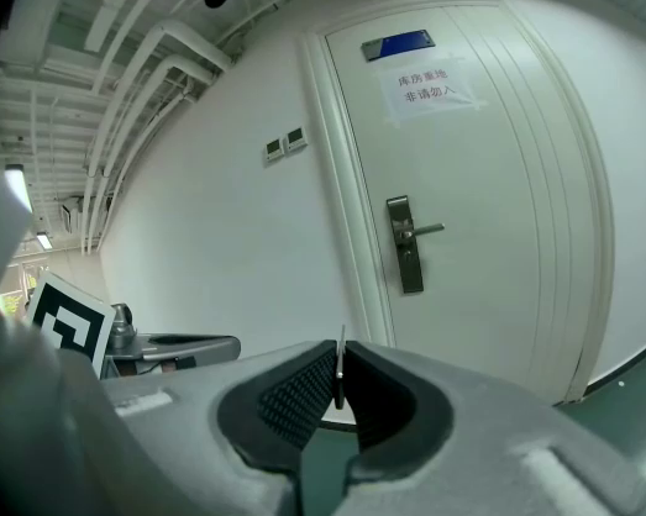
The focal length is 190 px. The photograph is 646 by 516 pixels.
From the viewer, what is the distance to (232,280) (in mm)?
921

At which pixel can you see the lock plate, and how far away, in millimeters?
(403, 247), 570 millimeters

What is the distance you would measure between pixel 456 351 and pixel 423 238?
1.456 feet

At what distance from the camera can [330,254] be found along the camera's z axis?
681 mm

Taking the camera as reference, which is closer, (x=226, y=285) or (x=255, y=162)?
(x=255, y=162)

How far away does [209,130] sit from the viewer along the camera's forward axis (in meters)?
0.852

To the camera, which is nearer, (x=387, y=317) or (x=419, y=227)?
(x=419, y=227)

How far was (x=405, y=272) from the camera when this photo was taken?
58.1cm

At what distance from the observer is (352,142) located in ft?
1.901

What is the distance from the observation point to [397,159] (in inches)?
21.04

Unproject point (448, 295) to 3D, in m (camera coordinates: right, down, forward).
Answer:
(0.418, 0.132, 0.540)

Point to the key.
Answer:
(339, 372)

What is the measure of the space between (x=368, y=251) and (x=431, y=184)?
0.994ft

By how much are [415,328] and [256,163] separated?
0.931 metres

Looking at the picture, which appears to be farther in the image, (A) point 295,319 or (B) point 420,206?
(A) point 295,319

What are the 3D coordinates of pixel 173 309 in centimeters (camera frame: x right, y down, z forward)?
(-122.5, 42.6, 131.5)

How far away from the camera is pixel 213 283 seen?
99.9 centimetres

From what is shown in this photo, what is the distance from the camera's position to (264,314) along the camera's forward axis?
34.18 inches

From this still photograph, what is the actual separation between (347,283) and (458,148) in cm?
59.9
